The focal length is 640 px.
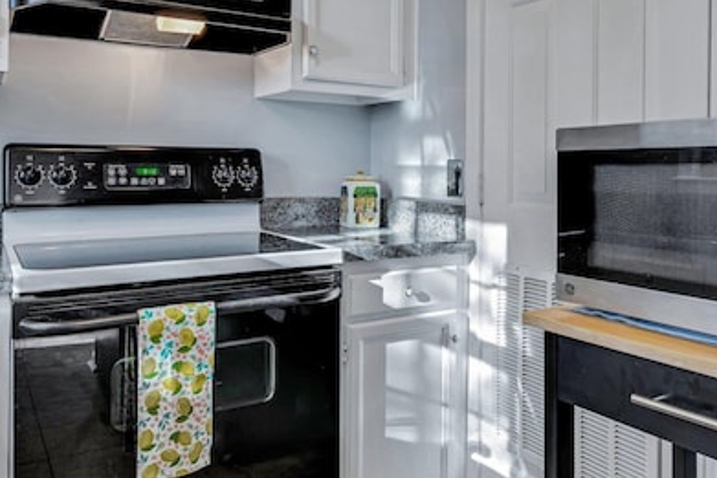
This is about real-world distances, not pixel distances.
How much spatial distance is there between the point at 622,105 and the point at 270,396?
1161 mm

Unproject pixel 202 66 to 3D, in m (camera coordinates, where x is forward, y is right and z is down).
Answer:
(2.24, -0.55, -0.61)

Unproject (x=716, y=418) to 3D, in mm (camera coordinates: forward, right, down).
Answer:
(954, 541, 271)

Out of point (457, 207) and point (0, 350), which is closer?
point (0, 350)

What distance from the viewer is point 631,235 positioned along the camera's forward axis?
1189mm

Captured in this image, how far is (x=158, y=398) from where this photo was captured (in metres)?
1.47

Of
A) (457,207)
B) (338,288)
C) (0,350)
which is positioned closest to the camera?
(0,350)

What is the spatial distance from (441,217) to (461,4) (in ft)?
2.37

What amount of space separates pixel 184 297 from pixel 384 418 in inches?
28.6

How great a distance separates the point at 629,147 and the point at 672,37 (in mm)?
454

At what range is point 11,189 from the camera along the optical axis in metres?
1.91

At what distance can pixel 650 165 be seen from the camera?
1.15 meters

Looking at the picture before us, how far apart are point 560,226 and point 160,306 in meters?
0.91

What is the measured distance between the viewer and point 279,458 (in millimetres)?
1696

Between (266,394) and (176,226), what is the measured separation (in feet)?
2.59

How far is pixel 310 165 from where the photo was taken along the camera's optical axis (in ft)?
8.15

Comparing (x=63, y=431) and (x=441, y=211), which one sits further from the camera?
(x=441, y=211)

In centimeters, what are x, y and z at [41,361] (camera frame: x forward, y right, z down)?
(140, -68, 26)

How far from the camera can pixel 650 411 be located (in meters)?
1.05

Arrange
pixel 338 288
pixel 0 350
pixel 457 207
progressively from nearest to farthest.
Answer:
1. pixel 0 350
2. pixel 338 288
3. pixel 457 207

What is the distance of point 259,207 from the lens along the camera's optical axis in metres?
2.35

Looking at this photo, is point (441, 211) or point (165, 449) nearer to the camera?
point (165, 449)

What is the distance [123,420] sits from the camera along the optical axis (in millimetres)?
1470
